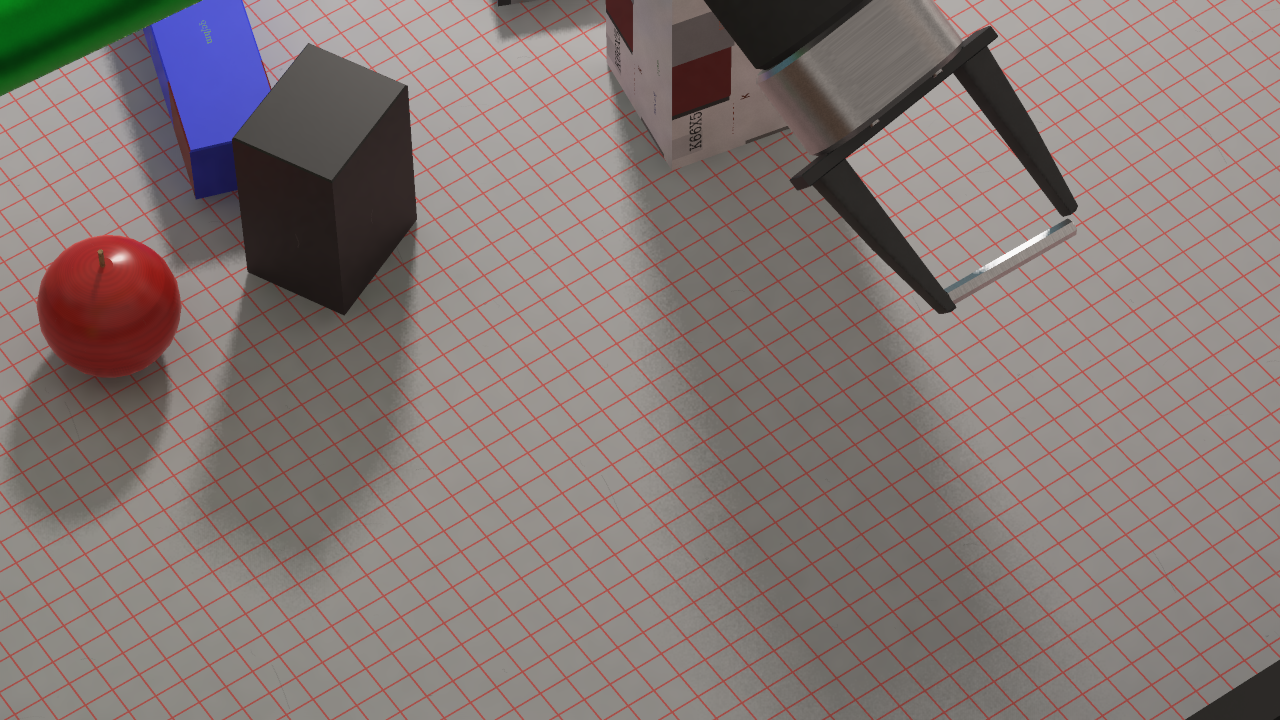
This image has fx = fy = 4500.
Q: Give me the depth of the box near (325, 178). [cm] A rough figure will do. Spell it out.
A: two hundred two centimetres
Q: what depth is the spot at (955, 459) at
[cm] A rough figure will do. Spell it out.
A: two hundred five centimetres
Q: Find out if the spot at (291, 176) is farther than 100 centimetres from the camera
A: yep
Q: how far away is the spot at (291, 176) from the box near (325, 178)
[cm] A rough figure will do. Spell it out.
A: two centimetres
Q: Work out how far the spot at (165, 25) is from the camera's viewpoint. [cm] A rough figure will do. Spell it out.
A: two hundred sixteen centimetres
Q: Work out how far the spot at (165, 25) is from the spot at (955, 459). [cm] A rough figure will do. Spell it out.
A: forty-four centimetres
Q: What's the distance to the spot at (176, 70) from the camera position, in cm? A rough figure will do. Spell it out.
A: two hundred fifteen centimetres
